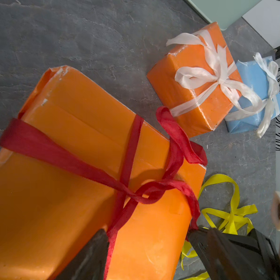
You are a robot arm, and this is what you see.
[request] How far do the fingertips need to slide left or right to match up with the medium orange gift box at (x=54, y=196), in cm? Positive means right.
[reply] -7.1
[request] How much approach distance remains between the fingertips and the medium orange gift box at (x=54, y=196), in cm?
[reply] 2.0
